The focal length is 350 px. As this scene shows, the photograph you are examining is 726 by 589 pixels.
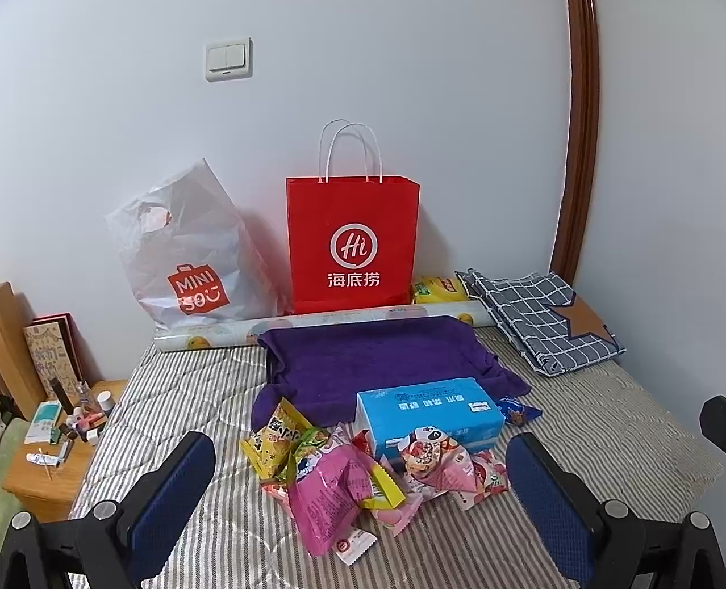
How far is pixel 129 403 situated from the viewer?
0.42 meters

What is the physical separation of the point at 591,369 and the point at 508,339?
177mm

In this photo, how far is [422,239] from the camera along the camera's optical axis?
76.2 centimetres

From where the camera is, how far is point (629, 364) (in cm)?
61.9

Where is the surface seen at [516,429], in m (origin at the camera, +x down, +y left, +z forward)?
(0.175, -0.205, 0.408)

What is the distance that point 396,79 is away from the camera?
60.0 cm

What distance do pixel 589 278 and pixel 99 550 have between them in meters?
0.96

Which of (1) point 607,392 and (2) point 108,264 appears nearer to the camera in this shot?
(1) point 607,392

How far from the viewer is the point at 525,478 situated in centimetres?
8.6

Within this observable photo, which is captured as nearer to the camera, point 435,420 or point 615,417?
point 435,420

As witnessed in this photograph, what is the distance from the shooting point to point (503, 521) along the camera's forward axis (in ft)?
0.91

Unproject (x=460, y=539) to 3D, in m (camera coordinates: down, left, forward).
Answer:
(0.230, -0.095, 0.262)

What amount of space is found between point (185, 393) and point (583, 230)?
93.9 centimetres

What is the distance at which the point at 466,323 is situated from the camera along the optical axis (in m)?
0.64

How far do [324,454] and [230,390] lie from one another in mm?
255

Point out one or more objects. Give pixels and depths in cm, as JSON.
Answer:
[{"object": "purple towel", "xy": [379, 355], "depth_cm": 56.4}, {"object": "big pink bag", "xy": [325, 495], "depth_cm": 25.0}, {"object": "red paper bag", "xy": [354, 242], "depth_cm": 62.0}, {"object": "white plastic bag", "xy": [186, 259], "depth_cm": 51.7}, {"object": "yellow bag", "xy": [277, 439], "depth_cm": 34.1}, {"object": "light blue box", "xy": [428, 415], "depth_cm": 35.4}]

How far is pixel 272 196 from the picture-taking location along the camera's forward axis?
65.6 cm

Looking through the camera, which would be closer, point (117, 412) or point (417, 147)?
point (117, 412)
